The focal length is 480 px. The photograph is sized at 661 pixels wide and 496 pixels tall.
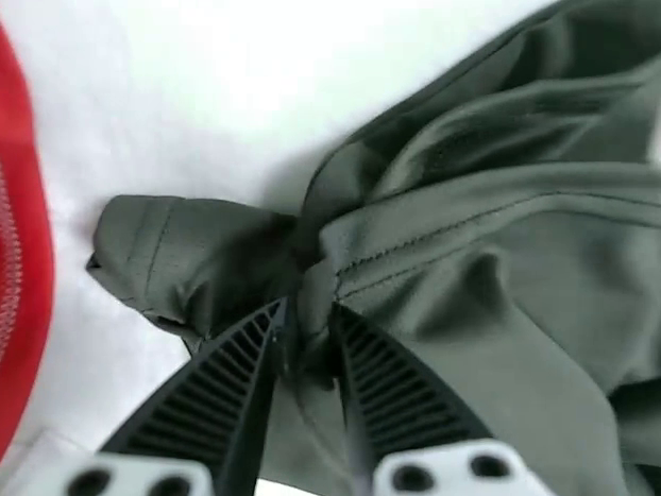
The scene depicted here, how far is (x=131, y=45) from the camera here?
0.135 metres

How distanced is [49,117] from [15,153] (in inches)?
0.61

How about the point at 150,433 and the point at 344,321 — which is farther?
the point at 344,321

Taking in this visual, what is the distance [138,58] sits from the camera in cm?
13.7

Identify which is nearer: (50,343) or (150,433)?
(150,433)

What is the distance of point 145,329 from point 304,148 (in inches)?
3.60

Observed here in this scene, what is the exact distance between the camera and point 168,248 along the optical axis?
13.9 centimetres

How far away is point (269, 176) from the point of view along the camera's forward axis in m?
0.153

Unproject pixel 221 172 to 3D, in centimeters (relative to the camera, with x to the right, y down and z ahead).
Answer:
(-3.5, -2.4, 15.2)

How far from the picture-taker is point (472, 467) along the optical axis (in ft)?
0.245

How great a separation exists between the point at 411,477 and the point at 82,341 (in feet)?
0.491

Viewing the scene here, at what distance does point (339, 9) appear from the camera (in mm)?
132

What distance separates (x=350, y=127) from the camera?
0.479 feet

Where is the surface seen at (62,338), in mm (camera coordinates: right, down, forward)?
(-100, 34, 180)

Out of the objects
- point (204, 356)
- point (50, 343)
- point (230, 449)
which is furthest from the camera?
point (50, 343)

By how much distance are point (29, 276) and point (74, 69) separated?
6.5cm

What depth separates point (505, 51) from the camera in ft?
0.453
